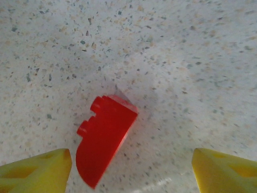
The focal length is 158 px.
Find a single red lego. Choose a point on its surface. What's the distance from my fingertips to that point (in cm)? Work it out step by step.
Where the fingertips would meet: at (131, 156), depth ≈ 9.3 cm
Single red lego: at (105, 138), depth ≈ 8.2 cm
Ahead = object depth − fingertip depth = 8.2 − 9.3 = -1.1 cm
Right of the fingertips ≈ -1.4 cm
Down from the fingertips ≈ -1.3 cm
Distance = √(ahead² + right² + down²) = √((-1.1)² + (-1.4)² + (-1.3)²) = 2.2 cm
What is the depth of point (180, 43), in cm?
10.9
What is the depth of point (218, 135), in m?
0.112
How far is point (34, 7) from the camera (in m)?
0.111
